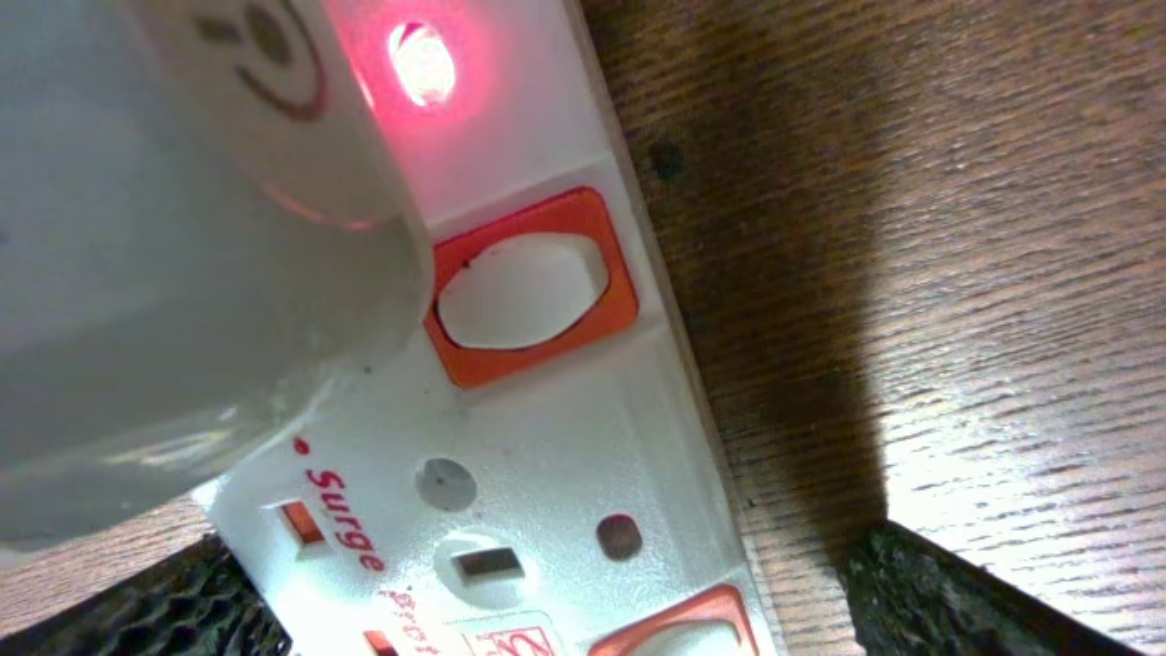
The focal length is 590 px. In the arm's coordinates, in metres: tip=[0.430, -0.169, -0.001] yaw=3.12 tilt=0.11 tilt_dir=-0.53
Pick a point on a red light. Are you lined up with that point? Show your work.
Red light: at (419, 53)
Going straight down, the gripper lands at: (576, 543)
Gap right in the image ~ -0.013 m
Gap up in the image ~ 0.071 m
Image right, in the arm's axes = (cos(yaw), sin(yaw)) = (cos(3.12), sin(3.12)) = (-1.000, 0.022)
Image up, in the arm's axes = (-sin(yaw), cos(yaw)) = (-0.022, -1.000)
Move = gap right * image right + gap up * image up = -0.013 * (-1.000, 0.022) + 0.071 * (-0.022, -1.000) = (0.011, -0.071) m
New position = tip + move = (0.430, -0.169) + (0.011, -0.071) = (0.441, -0.240) m
Distance to move = sqrt(0.011**2 + (-0.071)**2) = 0.072 m
Lined up (within 0.02 m)? 0.072 >= 0.02, so no
